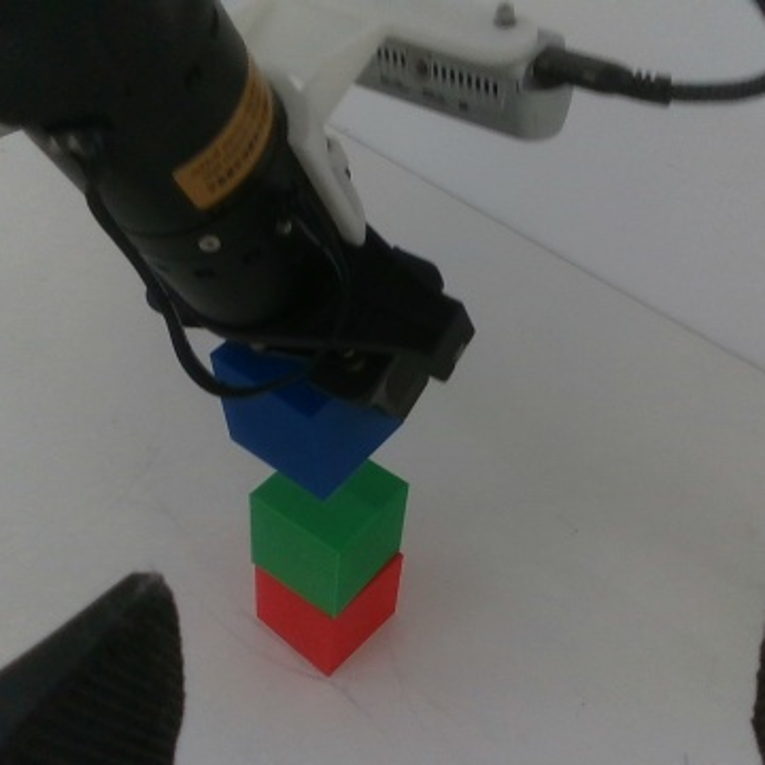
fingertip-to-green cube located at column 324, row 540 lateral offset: left 5.1 centimetres
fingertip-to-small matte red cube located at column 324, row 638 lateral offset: left 5.6 centimetres
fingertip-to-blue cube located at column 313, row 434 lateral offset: left 4.8 centimetres
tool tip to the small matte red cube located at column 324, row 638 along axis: 28.8 centimetres
